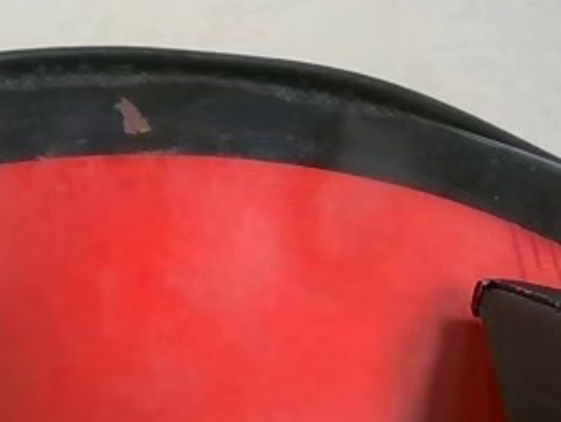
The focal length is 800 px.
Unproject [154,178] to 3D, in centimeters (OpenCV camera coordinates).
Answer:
(-1.9, -0.5, 11.9)

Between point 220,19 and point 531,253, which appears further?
point 220,19

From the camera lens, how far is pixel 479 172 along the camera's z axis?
0.12 metres

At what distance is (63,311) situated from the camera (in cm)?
10.5

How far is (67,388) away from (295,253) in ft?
0.12

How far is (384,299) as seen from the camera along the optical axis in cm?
11.2

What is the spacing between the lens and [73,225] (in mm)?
113

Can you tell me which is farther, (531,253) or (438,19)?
(438,19)

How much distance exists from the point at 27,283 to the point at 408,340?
0.05 m

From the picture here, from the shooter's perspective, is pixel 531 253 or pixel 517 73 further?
pixel 517 73

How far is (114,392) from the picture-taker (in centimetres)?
9.9

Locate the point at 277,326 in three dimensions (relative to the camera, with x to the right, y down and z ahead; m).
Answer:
(-0.001, 0.016, 0.107)

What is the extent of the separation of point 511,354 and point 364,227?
27 mm

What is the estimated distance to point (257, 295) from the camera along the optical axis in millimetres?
110

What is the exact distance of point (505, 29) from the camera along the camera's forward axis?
0.539ft

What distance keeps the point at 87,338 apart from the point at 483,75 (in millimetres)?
91

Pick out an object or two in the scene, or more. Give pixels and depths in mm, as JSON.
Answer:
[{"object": "red cloth", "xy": [172, 277], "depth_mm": 110}]

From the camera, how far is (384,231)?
0.386 ft
